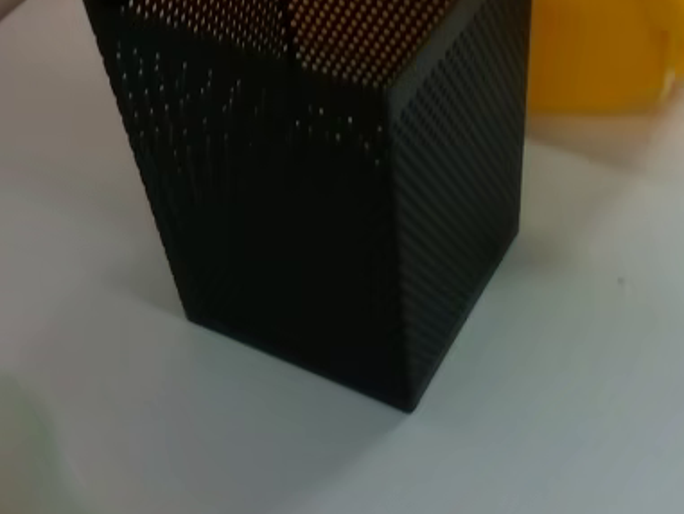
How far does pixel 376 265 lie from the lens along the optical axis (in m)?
0.238

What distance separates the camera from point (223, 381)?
29.1 cm

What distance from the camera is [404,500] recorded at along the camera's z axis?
264 mm

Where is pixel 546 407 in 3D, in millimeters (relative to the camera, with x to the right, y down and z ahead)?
(52, 38, 277)

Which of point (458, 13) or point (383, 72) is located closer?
point (458, 13)

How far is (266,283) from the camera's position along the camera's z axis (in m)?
0.267

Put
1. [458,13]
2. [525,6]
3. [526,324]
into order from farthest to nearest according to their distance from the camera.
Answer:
[526,324], [525,6], [458,13]

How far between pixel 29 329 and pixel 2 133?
8.5 centimetres

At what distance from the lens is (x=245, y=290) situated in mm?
275

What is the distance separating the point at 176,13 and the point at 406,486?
125 millimetres

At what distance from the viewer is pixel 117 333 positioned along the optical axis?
0.304m

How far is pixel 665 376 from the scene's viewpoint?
0.920ft

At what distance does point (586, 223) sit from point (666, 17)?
0.064 meters

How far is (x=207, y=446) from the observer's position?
27.8cm

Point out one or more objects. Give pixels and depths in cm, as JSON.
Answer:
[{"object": "pen holder", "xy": [325, 198], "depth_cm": 23.0}]

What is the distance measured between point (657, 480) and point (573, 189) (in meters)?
0.097

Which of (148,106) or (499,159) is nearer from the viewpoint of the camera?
(148,106)

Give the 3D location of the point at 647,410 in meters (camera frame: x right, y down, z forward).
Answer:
(0.076, 0.038, 0.275)
